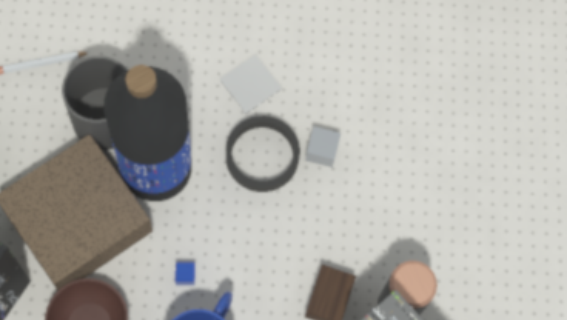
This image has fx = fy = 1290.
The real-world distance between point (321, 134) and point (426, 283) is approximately twenty-five centimetres.
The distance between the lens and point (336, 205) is one hundred fifty-nine centimetres.
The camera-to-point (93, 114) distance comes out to one hundred sixty centimetres.
